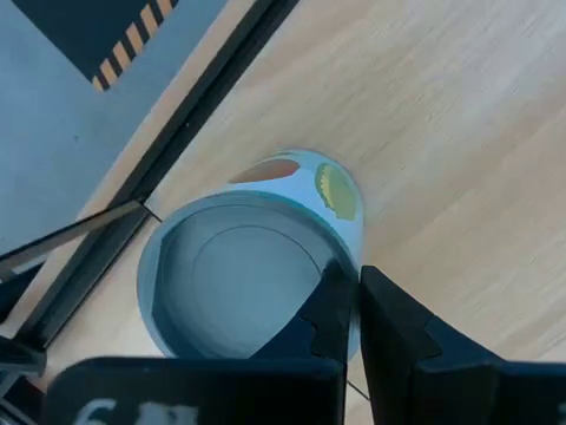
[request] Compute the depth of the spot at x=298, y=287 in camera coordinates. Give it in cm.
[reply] The camera is 11.2 cm from the spot at x=298, y=287.
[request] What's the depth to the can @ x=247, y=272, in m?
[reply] 0.114 m.
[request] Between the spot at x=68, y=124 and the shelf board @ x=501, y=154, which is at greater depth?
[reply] The spot at x=68, y=124 is the farther one.
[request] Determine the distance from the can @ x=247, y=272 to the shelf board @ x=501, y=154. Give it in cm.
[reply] approx 12.2 cm
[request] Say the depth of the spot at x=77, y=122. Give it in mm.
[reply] The camera is 993 mm from the spot at x=77, y=122.
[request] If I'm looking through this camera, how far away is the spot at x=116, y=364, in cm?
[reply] 3.6 cm or so.
